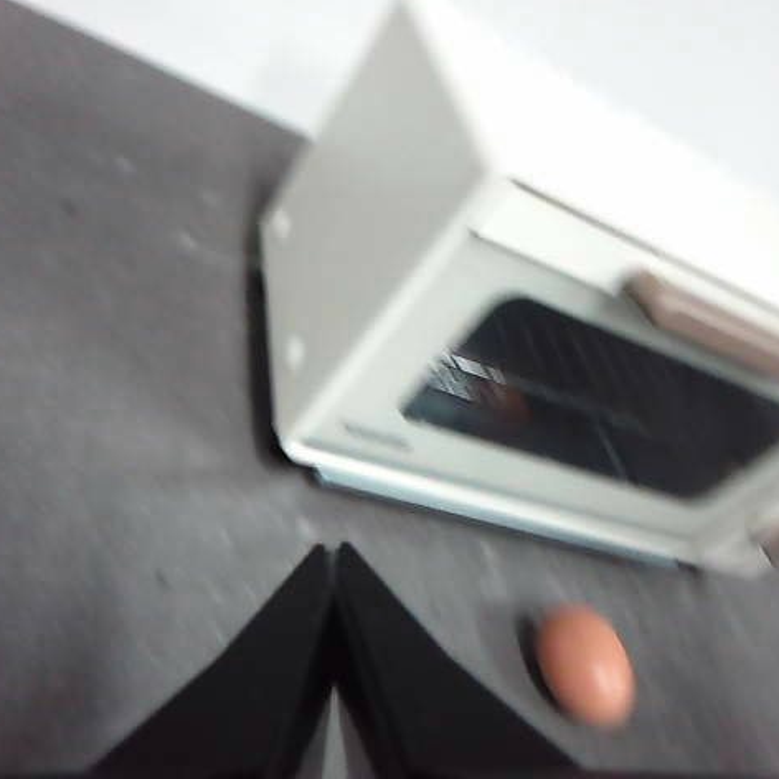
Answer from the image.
What distance along the pointing axis separates the jaws from the egg at (583, 664)?
a: 42.0cm
b: 28.8cm
c: 13.6cm
d: 19.8cm
d
what's the in-plane offset to the egg at (583, 664) from the tool tip's line
a: 12.3cm to the left, 19.2cm down
b: 12.3cm to the left, 19.2cm up
c: 12.3cm to the right, 19.2cm up
d: 12.3cm to the right, 19.2cm down
d
